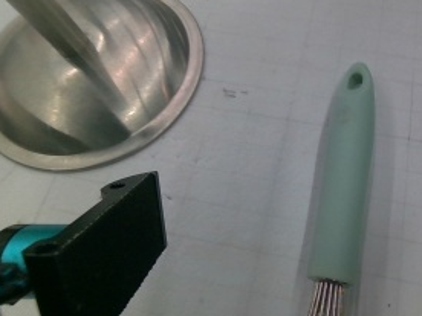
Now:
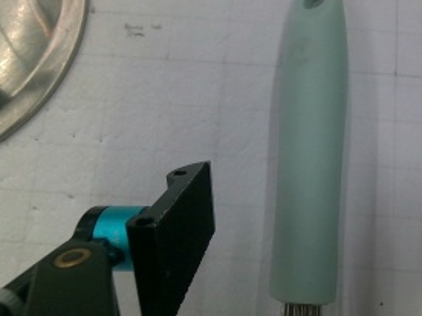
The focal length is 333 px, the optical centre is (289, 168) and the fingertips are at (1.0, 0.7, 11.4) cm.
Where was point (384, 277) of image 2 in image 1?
[392, 284]
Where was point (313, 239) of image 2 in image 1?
[341, 234]
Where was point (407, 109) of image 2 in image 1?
[416, 163]
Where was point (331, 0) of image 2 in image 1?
[366, 86]
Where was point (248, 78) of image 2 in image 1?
[303, 131]
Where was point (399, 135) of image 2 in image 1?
[410, 181]
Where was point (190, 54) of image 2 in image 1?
[265, 111]
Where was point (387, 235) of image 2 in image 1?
[396, 253]
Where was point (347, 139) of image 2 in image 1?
[371, 180]
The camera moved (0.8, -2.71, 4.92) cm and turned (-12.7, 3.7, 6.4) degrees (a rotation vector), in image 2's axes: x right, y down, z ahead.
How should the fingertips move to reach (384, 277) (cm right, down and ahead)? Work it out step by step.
In image 1: (392, 284)
Lens distortion: small
With the camera's turn undone = (392, 284) rotated by (12.7, -3.7, -6.4) degrees = (372, 195)
Disparity in y = 195 - 277 = -82 px
Pixels from centre = 195 - 168 = 27 px
Depth = (focal length * move down - pixels from centre * move ahead) / disparity = (333 * (-2.71) - 27 * 4.92) / (-82) = (-902.43 - 132.84) / (-82) = -1035.27 / (-82) = 12.6 cm
Right of the camera = (x - centre x) * depth / focal length = (384 - 289) * 12.6 / 333 = 3.6 cm
Down from the camera = (y - centre y) * depth / focal length = (277 - 168) * 12.6 / 333 = 4.1 cm
Offset = (right, down, depth) - fingertips = (3.6, 4.1, 12.6) - (1.0, 0.7, 11.4) = (2.6, 3.4, 1.2) cm
Is that point where the fingertips would close? no
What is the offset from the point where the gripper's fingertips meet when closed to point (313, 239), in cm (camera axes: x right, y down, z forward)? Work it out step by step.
In image 1: (341, 234)
Lens distortion: small
With the camera's turn undone = (341, 234) rotated by (12.7, -3.7, -6.4) degrees = (321, 154)
Disparity in y = 154 - 239 = -85 px
Pixels from centre = 154 - 168 = -14 px
Depth = (focal length * move down - pixels from centre * move ahead) / disparity = (333 * (-2.71) - (-14) * 4.92) / (-85) = (-902.43 - (-68.88)) / (-85) = -833.55 / (-85) = 9.8 cm
Right of the camera = (x - centre x) * depth / focal length = (313 - 289) * 9.8 / 333 = 0.7 cm
Down from the camera = (y - centre y) * depth / focal length = (239 - 168) * 9.8 / 333 = 2.1 cm
Offset = (right, down, depth) - fingertips = (0.7, 2.1, 9.8) - (1.0, 0.7, 11.4) = (-0.3, 1.4, -1.6) cm
Is that point where the fingertips would close? yes
